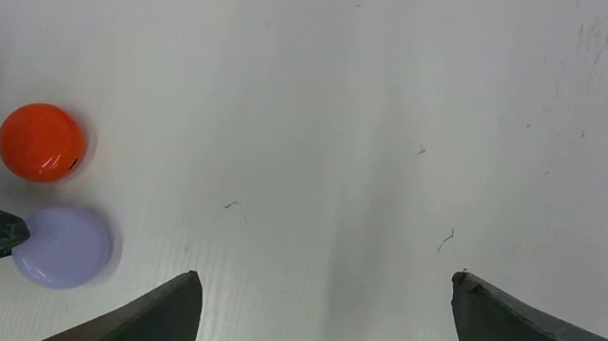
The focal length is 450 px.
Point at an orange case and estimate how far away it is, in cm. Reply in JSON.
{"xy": [41, 142], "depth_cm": 26.4}
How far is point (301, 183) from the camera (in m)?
0.280
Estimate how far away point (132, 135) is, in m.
0.285
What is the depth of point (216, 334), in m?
0.270
